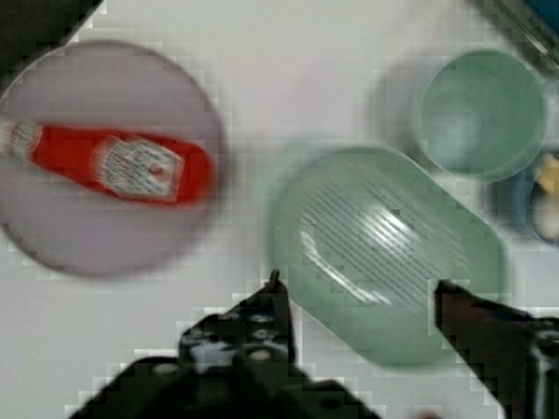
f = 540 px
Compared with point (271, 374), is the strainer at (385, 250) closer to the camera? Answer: No.
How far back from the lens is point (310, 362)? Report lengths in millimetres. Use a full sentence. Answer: The range from the camera to point (310, 362) is 580 millimetres.
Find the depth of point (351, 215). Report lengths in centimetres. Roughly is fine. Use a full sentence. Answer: The depth of point (351, 215) is 55 centimetres.
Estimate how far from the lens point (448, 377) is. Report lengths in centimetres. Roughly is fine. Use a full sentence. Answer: The camera sees point (448, 377) at a depth of 58 centimetres.
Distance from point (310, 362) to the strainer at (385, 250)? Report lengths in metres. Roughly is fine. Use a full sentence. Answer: A string stretched from the strainer at (385, 250) to point (310, 362) would measure 0.15 metres.
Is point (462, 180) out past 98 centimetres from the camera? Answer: No.
